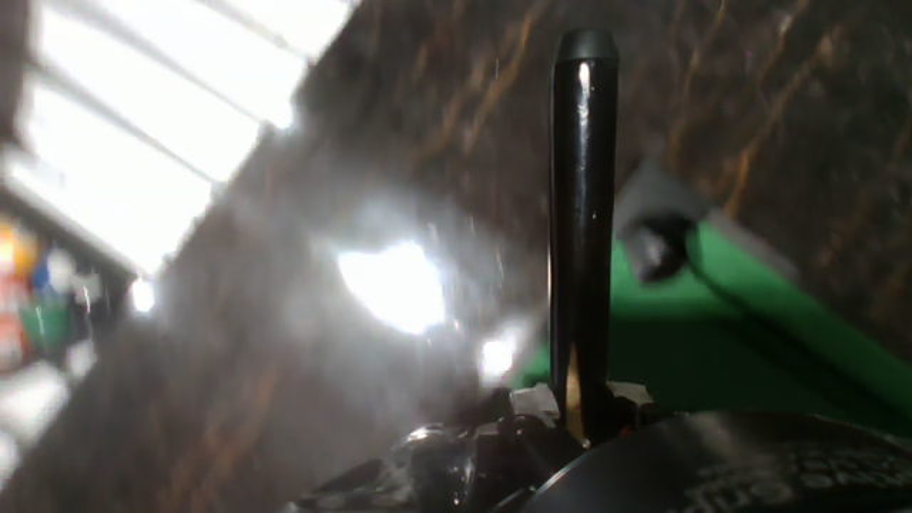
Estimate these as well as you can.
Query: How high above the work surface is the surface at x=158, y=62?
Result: around 0.0 centimetres
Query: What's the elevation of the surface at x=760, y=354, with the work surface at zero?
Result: around 5.3 centimetres
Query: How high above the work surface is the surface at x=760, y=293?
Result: around 7.1 centimetres
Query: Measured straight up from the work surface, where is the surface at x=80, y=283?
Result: around 1.6 centimetres
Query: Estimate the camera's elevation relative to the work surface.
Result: around 35.9 centimetres
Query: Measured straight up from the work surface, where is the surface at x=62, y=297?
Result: around 1.7 centimetres
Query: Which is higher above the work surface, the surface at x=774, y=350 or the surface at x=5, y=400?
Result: the surface at x=774, y=350
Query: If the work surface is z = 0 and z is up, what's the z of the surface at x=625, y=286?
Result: around 6.0 centimetres
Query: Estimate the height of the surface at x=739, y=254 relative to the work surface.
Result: around 7.4 centimetres
